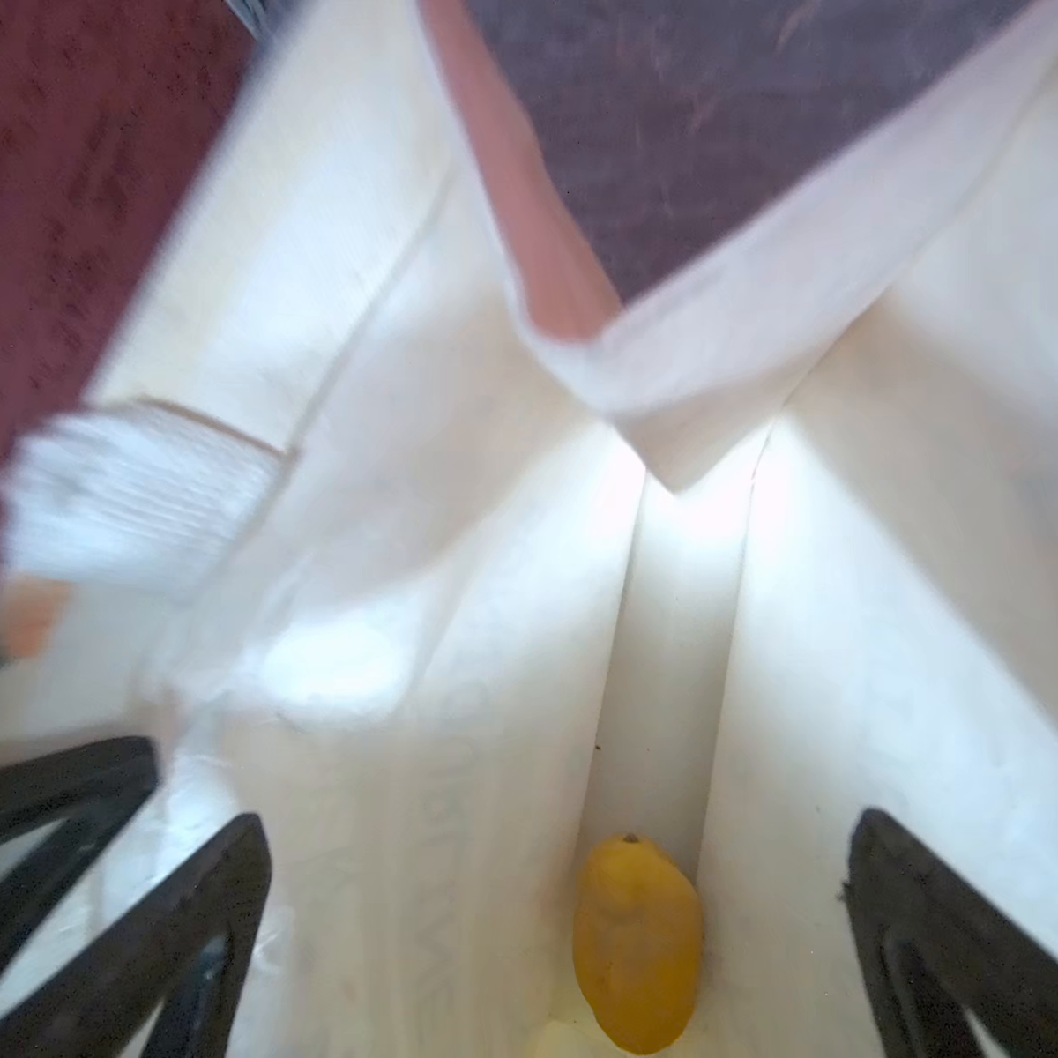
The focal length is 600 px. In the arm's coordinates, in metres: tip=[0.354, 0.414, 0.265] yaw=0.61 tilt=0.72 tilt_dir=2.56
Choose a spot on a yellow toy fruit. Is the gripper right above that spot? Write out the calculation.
Yellow toy fruit: pixel (637, 953)
Where the gripper would land: (681, 701)
Gap right in the image ≈ -0.019 m
Gap up in the image ≈ -0.095 m
Image right, in the arm's axes = (cos(yaw), sin(yaw)) = (cos(0.61), sin(0.61)) = (0.820, 0.573)
Image up, in the arm's axes = (-sin(yaw), cos(yaw)) = (-0.573, 0.820)
Move = gap right × image right + gap up × image up = -0.019 × (0.820, 0.573) + (-0.095) × (-0.573, 0.820) = (0.039, -0.089) m
Target = tip + move = (0.354, 0.414) + (0.039, -0.089) = (0.393, 0.325) m
Length of the move = √(0.039² + (-0.089)²) = 0.097 m
Lined up (within 0.02 m)? 0.097 ≥ 0.02, so no
